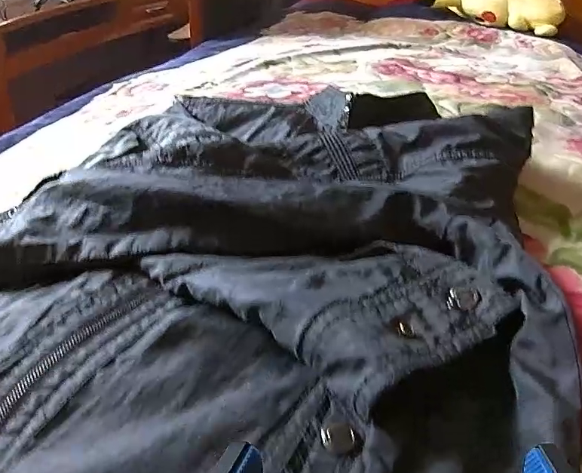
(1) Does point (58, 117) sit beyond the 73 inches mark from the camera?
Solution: nope
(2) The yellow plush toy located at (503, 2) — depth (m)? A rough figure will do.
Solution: It's about 1.33 metres away.
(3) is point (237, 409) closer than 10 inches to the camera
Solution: yep
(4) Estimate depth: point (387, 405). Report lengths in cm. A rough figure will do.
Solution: Close to 18 centimetres.
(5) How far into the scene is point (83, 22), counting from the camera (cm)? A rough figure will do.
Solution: It's about 139 centimetres away.
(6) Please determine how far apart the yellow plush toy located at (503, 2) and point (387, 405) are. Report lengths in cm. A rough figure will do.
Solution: Best guess: 158 centimetres.
